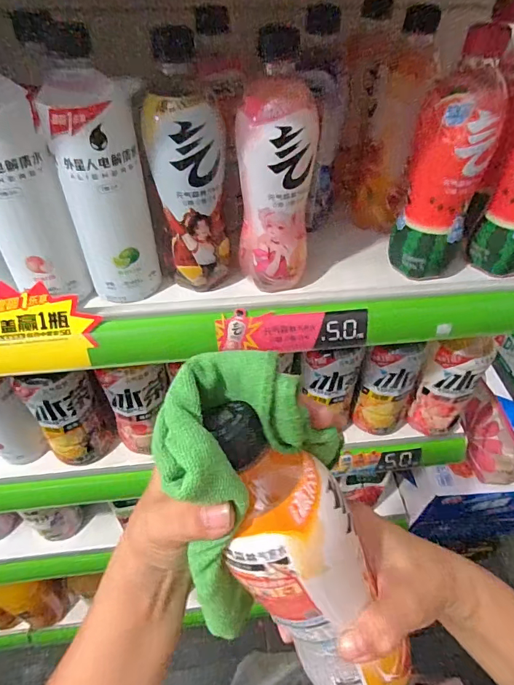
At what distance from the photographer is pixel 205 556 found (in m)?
0.187

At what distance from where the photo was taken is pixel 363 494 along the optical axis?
0.823 m

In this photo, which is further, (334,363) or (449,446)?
(449,446)

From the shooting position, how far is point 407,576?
0.234 meters

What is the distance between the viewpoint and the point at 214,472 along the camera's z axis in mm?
159

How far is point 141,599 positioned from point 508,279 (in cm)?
44.1

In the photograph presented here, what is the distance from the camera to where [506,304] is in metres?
0.450

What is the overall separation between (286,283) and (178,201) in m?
0.128

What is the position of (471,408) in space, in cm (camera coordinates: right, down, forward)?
(42.4, 13.1, 83.2)

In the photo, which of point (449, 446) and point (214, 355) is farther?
point (449, 446)

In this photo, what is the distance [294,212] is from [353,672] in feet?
1.069

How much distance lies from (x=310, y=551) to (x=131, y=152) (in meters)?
0.315

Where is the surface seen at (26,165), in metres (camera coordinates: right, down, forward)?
(-0.176, -0.135, 0.320)

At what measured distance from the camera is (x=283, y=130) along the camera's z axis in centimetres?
31.7

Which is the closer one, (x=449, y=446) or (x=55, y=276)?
(x=55, y=276)

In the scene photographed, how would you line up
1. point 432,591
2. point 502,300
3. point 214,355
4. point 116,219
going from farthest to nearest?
point 502,300
point 116,219
point 432,591
point 214,355

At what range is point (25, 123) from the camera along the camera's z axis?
1.023 feet

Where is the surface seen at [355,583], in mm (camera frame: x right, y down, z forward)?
(49, 120, 210)

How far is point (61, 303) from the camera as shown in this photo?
1.250 feet

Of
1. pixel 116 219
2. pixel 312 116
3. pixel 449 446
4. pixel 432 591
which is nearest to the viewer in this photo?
pixel 432 591

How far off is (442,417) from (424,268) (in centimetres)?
29.4

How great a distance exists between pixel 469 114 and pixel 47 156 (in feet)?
1.090

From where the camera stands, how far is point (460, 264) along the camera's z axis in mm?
449
